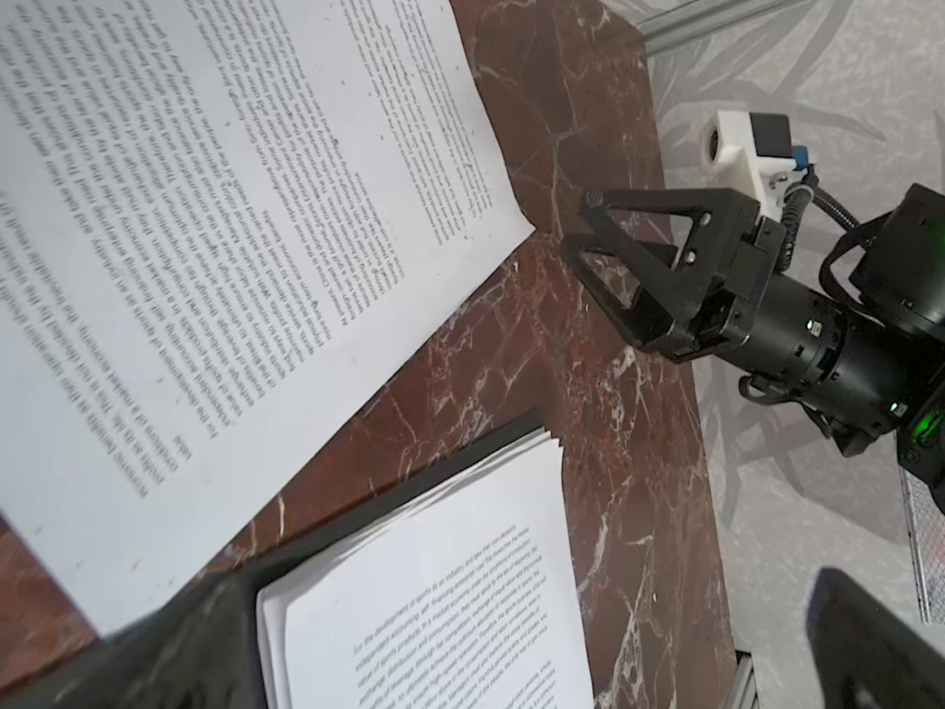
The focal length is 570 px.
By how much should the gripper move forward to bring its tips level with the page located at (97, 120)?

Around 131 mm to go.

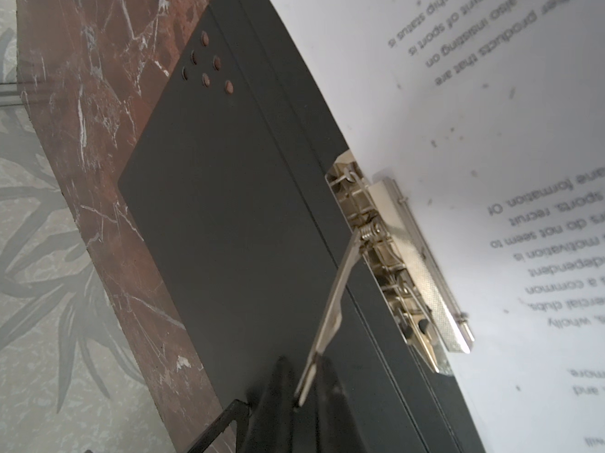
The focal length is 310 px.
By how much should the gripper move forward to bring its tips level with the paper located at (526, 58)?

Around 31 mm to go.

